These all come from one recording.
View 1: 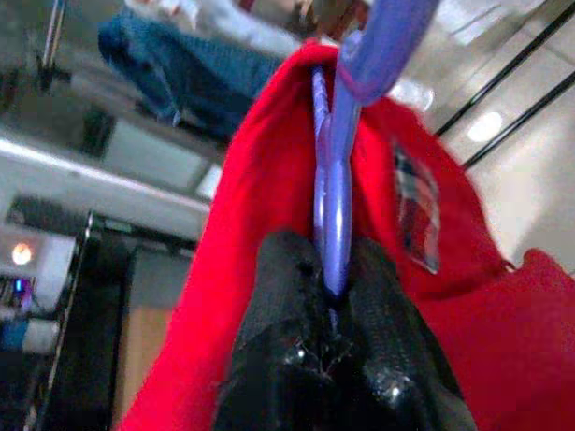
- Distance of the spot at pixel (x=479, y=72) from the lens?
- 90.5cm
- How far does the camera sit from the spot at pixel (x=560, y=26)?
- 76.1cm
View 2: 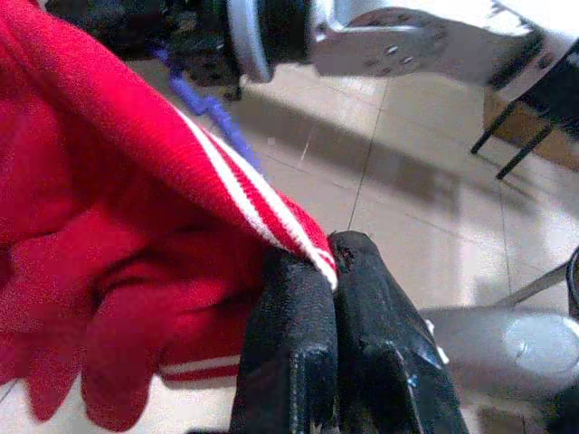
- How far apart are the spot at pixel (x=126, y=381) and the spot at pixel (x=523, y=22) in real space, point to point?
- 21.8cm
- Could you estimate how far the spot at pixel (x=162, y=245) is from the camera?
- 10.6cm
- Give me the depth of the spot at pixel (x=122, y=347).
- 10.0cm
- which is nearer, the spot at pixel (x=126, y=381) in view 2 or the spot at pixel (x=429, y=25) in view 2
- the spot at pixel (x=126, y=381) in view 2
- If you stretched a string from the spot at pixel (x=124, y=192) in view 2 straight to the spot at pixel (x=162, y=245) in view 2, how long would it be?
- 1.9cm
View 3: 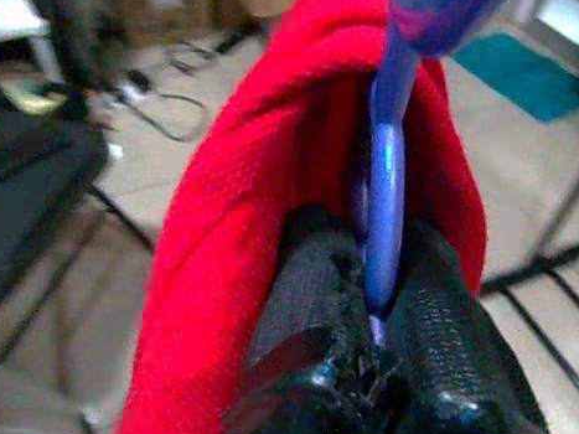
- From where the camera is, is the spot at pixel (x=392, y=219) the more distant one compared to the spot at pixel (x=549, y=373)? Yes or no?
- no
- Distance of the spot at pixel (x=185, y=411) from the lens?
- 7.5cm
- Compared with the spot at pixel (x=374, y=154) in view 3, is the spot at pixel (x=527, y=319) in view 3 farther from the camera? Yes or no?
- yes
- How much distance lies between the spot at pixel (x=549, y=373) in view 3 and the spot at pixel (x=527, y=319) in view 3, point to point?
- 11.4cm
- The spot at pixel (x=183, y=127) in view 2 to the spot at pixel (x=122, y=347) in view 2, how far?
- 6.5cm
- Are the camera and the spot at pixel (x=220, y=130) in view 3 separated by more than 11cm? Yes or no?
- no
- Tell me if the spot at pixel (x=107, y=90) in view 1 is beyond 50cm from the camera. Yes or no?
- yes
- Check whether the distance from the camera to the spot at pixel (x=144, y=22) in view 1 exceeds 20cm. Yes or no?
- yes
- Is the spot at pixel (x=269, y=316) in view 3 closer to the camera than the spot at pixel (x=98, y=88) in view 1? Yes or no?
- yes
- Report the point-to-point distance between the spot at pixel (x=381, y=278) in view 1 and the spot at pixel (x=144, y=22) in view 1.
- 55.9cm
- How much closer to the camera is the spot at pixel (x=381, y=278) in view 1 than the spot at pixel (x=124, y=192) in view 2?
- 3.5cm
